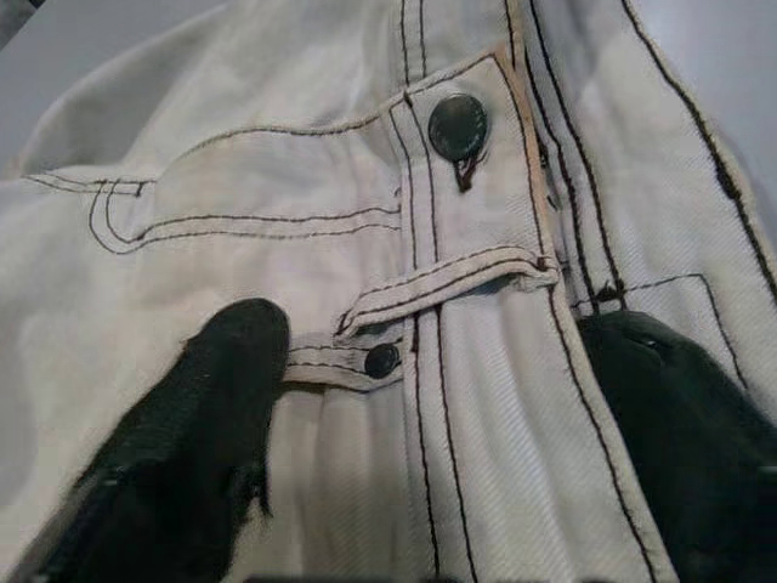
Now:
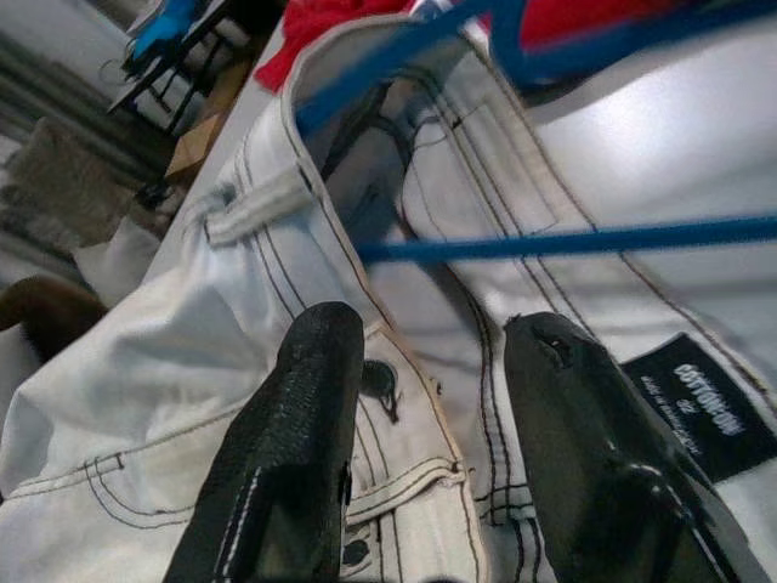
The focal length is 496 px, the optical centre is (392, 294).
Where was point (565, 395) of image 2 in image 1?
on the gripper
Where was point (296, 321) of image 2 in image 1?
on the gripper
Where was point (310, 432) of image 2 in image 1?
on the gripper
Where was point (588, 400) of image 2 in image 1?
on the gripper
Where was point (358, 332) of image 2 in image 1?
on the gripper
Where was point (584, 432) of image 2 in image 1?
on the gripper
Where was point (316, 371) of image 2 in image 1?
on the gripper
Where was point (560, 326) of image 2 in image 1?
on the gripper
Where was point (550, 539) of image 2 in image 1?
on the gripper
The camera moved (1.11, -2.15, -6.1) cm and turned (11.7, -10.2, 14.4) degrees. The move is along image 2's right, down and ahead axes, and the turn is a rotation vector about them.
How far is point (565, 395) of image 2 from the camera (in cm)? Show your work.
Same point in image 1: it moves with the camera, so can't triangulate
Estimated depth ≈ 7.1 cm
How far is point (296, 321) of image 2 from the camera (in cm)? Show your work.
Same point in image 1: it moves with the camera, so can't triangulate
Estimated depth ≈ 9.2 cm
